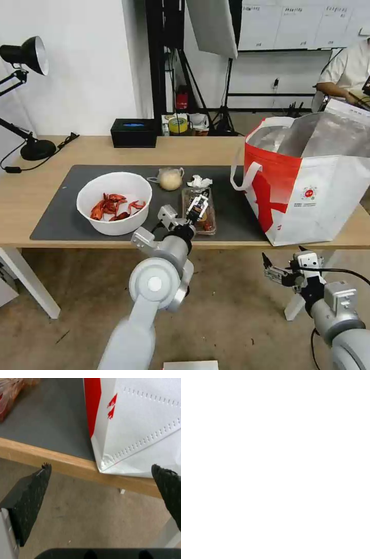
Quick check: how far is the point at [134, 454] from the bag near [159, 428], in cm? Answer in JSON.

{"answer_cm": 4.0}

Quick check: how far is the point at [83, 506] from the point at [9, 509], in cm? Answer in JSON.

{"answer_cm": 94.4}

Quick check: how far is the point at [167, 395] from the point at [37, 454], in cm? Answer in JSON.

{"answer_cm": 19.5}

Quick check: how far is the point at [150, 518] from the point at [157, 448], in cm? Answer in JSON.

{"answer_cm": 104.4}

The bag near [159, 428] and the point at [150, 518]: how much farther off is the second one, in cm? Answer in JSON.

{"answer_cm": 90.0}

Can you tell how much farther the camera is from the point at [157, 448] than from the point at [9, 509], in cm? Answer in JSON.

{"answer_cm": 8.8}

